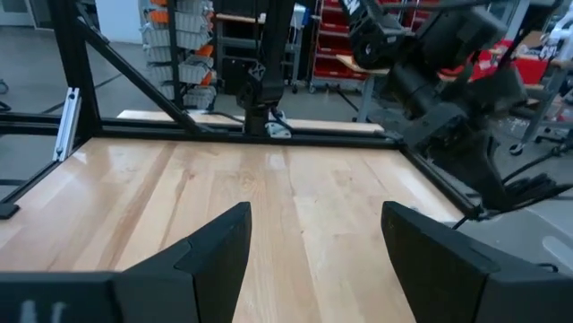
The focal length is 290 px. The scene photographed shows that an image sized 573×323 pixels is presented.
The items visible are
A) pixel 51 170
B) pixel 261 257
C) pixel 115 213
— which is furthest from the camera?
pixel 51 170

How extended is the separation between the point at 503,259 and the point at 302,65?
13.272 ft

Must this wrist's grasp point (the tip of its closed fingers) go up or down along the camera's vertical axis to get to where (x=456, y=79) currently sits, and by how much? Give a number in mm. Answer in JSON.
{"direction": "up", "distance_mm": 116}

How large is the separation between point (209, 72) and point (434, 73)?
285.0 centimetres

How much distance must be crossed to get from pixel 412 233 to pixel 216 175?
1.570ft

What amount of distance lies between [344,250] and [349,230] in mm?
46

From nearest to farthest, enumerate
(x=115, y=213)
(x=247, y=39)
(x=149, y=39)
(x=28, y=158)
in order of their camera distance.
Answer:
(x=115, y=213)
(x=28, y=158)
(x=149, y=39)
(x=247, y=39)

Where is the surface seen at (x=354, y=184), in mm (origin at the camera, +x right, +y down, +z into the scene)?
(128, 41, 551)

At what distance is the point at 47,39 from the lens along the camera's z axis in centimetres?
516.2

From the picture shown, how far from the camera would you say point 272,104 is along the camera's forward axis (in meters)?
0.65

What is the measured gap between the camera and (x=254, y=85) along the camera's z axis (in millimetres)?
607

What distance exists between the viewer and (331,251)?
39.1cm

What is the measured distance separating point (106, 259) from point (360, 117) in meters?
2.81

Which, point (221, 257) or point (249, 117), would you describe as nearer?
point (221, 257)

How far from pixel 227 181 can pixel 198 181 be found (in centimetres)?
5.1

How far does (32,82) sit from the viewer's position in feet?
10.96

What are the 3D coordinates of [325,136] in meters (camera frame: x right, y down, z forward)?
(0.093, -0.064, 0.713)

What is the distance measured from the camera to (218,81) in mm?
3636

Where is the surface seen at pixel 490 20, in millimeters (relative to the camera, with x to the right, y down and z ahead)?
(213, -150, 300)

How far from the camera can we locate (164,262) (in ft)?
0.20

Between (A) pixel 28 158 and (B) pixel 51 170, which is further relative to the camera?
(A) pixel 28 158

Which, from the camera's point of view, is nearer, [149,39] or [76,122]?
[76,122]

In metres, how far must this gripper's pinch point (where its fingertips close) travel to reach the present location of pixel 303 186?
0.42

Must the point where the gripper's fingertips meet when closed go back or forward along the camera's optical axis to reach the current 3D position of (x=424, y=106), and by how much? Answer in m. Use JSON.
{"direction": "forward", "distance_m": 0.233}

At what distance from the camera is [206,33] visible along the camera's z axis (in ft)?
7.87

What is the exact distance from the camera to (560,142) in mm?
3085

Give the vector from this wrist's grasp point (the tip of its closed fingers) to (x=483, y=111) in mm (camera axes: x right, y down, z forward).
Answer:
(199, -73, 197)
